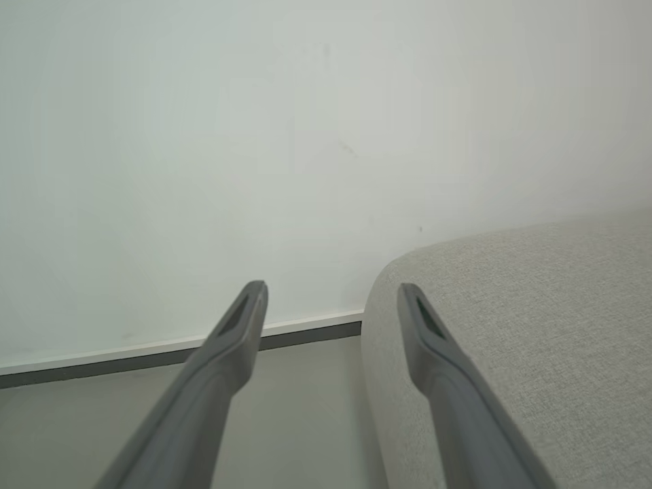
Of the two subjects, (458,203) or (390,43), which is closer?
(390,43)

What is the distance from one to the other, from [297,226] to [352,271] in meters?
0.156

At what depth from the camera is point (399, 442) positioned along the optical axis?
276 millimetres

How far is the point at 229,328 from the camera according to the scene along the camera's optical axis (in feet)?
0.290

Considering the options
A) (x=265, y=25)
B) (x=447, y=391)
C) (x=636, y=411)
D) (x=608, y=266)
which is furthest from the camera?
(x=265, y=25)

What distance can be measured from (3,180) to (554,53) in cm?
98.9

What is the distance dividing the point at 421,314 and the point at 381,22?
0.578m

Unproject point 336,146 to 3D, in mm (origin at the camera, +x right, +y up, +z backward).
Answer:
(18, 176, -609)

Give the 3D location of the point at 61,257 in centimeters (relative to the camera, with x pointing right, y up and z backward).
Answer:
(-52.9, -2.6, -66.4)

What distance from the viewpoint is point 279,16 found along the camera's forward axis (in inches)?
20.68

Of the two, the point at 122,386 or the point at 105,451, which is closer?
the point at 105,451

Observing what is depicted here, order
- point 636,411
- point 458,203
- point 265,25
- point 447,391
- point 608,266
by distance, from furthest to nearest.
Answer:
point 458,203 → point 265,25 → point 608,266 → point 636,411 → point 447,391

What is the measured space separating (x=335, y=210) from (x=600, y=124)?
529 mm

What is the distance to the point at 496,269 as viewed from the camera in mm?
339

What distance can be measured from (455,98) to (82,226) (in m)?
0.725

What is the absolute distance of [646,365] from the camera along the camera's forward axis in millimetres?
200

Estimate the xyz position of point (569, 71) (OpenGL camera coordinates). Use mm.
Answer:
(424, 303, -571)

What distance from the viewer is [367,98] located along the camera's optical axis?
0.578m

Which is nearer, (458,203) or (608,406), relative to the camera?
(608,406)

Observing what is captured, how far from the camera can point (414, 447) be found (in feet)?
0.823

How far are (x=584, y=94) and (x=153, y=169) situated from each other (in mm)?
785

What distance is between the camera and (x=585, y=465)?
0.166 meters

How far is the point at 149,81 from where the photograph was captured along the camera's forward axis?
551 mm
